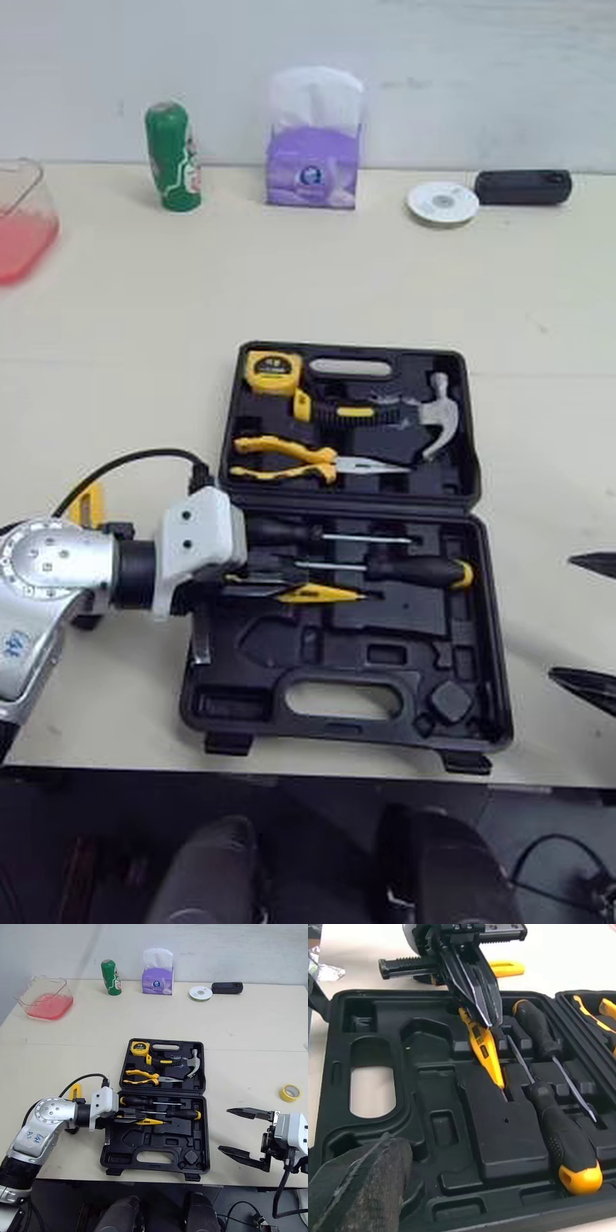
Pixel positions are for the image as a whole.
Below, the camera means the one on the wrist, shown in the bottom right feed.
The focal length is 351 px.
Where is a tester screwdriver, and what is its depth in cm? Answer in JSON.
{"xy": [484, 1059], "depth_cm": 26.5}
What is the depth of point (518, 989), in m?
0.414
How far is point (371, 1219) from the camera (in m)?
0.068
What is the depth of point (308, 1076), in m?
0.246
